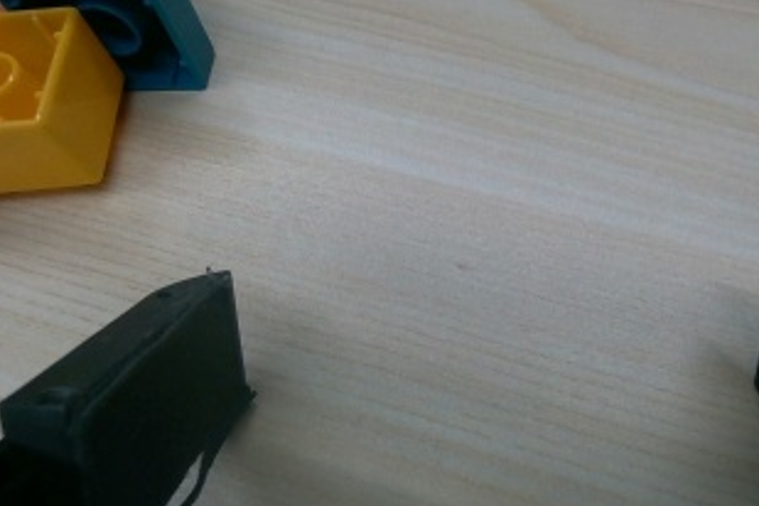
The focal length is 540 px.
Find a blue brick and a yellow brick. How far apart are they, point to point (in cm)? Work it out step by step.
Blue brick: pixel (116, 15), depth ~ 11.0 cm
Yellow brick: pixel (18, 99), depth ~ 10.1 cm
Offset in the image plane ~ 2.4 cm
Depth offset = 11.0 - 10.1 = 0.9 cm
Total distance = sqrt(offset in the image plane**2 + depth offset**2) = sqrt(2.4**2 + 0.9**2) = 2.6 cm
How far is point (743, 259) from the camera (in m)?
0.107
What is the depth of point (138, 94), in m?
0.128
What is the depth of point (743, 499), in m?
0.087
